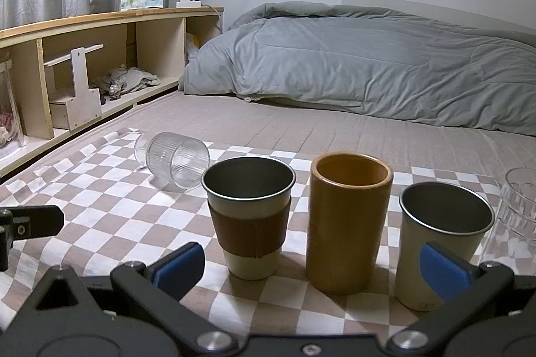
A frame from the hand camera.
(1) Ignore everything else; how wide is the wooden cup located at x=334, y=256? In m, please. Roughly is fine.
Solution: I'd put it at 0.06 m.
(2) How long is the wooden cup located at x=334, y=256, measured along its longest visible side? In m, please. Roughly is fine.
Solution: Roughly 0.13 m at its longest.
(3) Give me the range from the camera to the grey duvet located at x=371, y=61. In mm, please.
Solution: Roughly 1099 mm from the viewpoint.
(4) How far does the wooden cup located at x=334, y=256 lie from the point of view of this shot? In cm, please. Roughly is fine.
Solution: I'd estimate 28 cm.
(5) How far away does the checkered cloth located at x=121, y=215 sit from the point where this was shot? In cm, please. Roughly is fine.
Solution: Its depth is about 38 cm.
